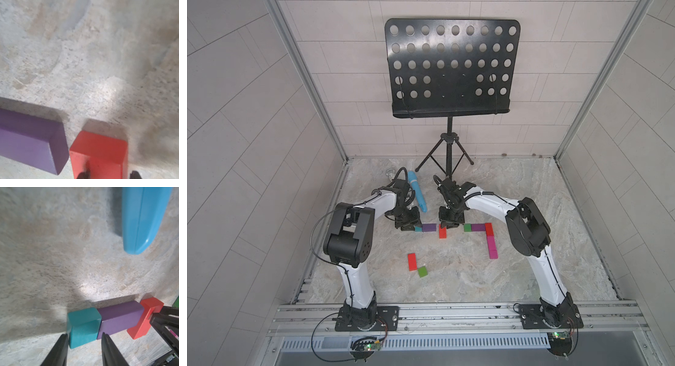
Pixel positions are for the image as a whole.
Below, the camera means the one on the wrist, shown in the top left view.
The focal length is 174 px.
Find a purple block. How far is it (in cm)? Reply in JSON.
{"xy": [20, 138], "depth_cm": 10.4}
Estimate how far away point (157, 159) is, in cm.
9.9
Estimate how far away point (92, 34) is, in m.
0.077
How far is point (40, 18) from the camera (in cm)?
8.2
